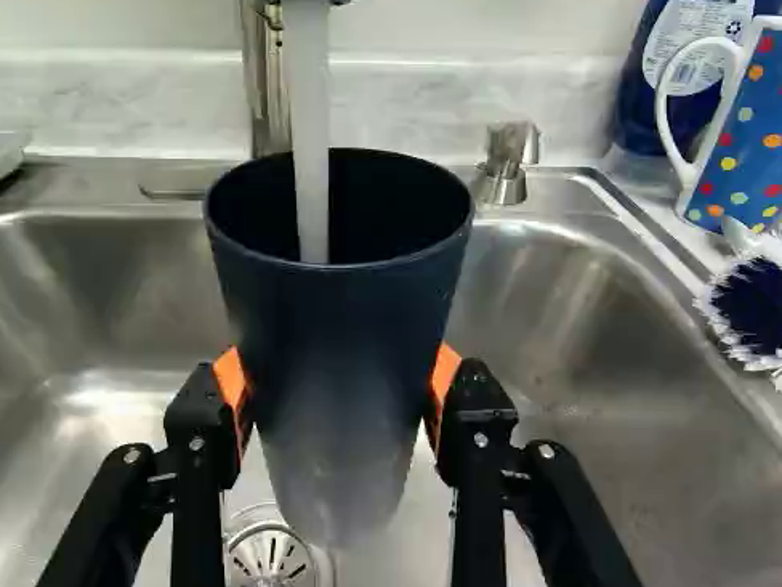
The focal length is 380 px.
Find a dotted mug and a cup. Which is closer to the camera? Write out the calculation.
Dotted mug: at (766, 140), depth ≈ 24.9 cm
Cup: at (340, 337), depth ≈ 8.8 cm
Comparison: 8.8 < 24.9
Closer: cup
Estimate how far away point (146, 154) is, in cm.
39.9
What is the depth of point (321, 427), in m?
0.11
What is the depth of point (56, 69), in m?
0.36
